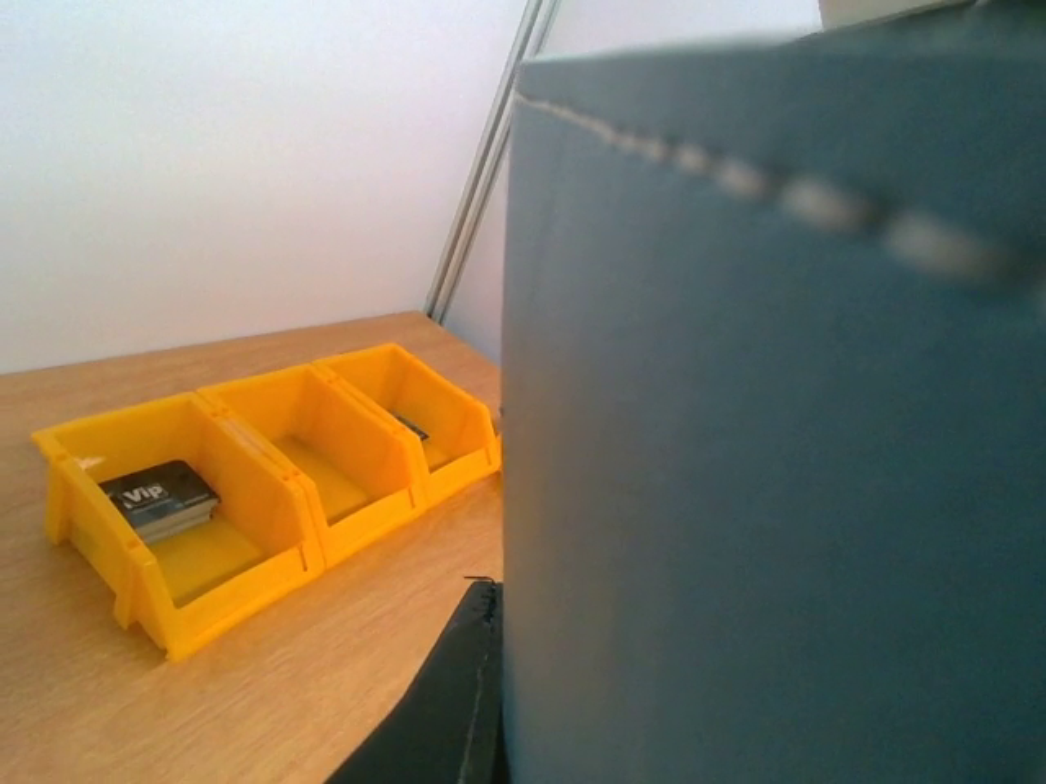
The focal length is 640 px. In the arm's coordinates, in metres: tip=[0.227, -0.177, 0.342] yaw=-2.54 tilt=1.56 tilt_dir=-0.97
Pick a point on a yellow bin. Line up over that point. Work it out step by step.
Yellow bin: at (278, 559)
Going straight down, the gripper lands: below the image
Gap right in the image ≈ -0.085 m
Gap up in the image ≈ 0.275 m
Image right, in the arm's axes = (cos(yaw), sin(yaw)) = (cos(-2.54), sin(-2.54)) = (-0.824, -0.566)
Image up, in the arm's axes = (-sin(yaw), cos(yaw)) = (0.566, -0.824)
Move = gap right * image right + gap up * image up = -0.085 * (-0.824, -0.566) + 0.275 * (0.566, -0.824) = (0.226, -0.178) m
New position = tip + move = (0.227, -0.177) + (0.226, -0.178) = (0.453, -0.355) m
Length of the move = sqrt(0.226^2 + (-0.178)^2) = 0.288 m
Lined up to begin with (within 0.02 m)? 0.288 >= 0.02, so no
